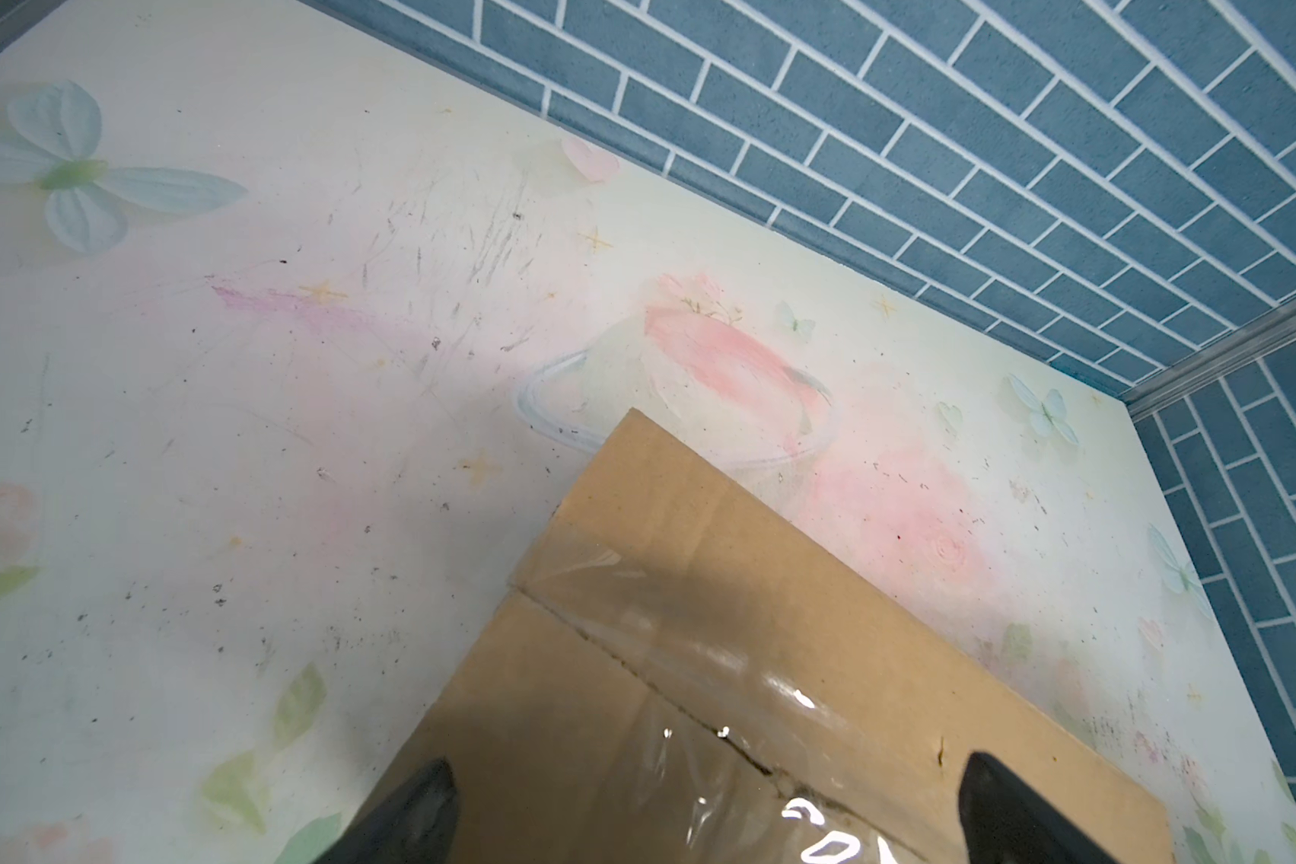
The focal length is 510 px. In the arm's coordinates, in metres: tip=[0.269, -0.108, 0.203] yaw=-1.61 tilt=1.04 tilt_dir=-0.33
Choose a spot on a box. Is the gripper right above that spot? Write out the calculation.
Box: at (660, 723)
Where the gripper would land: (616, 784)
Gap right in the image ≈ 0.010 m
Gap up in the image ≈ 0.013 m
Image right, in the arm's axes = (cos(yaw), sin(yaw)) = (cos(-1.61), sin(-1.61)) = (-0.039, -0.999)
Image up, in the arm's axes = (-sin(yaw), cos(yaw)) = (0.999, -0.039)
Move = gap right × image right + gap up × image up = 0.010 × (-0.039, -0.999) + 0.013 × (0.999, -0.039) = (0.013, -0.010) m
New position = tip + move = (0.269, -0.108) + (0.013, -0.010) = (0.282, -0.118) m
Distance to move = √(0.013² + (-0.010)²) = 0.016 m
Lined up (within 0.02 m)? 0.016 < 0.02, so yes
